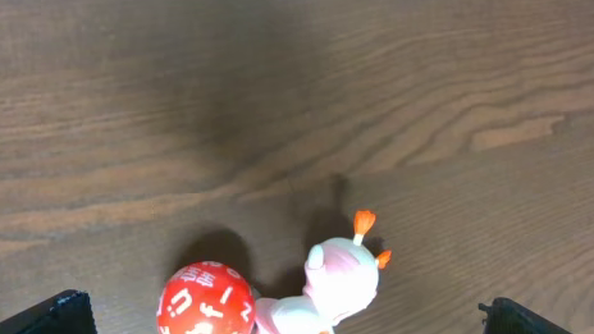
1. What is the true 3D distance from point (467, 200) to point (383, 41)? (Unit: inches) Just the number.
7
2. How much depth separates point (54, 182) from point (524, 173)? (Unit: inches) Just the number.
4
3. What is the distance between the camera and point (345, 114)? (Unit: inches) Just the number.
15
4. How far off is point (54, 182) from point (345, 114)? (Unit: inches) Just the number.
9
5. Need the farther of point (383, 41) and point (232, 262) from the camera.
point (383, 41)
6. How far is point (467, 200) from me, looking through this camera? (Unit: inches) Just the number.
15
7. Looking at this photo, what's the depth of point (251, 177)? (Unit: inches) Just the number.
13
